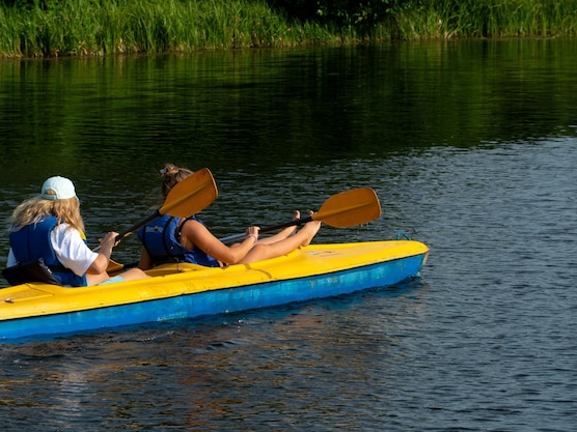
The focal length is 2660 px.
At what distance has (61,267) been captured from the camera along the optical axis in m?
15.4

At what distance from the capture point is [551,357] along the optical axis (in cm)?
1422

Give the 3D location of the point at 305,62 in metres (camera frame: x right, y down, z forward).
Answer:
(0.34, -3.05, 52.72)

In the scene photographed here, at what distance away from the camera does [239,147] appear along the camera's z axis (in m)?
30.9

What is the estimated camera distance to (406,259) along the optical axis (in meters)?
18.1

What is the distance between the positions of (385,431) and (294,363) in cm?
210

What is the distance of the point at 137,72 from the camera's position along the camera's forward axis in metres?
48.4

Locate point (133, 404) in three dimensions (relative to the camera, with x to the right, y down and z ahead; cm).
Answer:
(-76, 92, 1292)

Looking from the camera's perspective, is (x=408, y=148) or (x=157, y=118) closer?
(x=408, y=148)

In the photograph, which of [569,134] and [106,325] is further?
[569,134]

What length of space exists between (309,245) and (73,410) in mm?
6674

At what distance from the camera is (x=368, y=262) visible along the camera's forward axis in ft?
58.4

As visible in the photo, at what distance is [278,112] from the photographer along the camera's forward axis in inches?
1473

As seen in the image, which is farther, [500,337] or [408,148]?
[408,148]

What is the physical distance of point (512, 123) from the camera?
34321 mm

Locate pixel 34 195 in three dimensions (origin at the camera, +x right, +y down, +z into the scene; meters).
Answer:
(-2.40, -0.20, 25.06)

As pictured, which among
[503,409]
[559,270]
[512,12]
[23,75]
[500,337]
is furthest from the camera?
[512,12]

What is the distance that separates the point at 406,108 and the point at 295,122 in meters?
2.79

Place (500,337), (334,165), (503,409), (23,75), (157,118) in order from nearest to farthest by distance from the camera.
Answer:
1. (503,409)
2. (500,337)
3. (334,165)
4. (157,118)
5. (23,75)

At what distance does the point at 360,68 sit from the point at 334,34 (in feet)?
40.0

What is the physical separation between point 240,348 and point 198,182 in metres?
1.86

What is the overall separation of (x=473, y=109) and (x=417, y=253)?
1910 cm

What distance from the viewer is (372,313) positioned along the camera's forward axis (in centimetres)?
1647
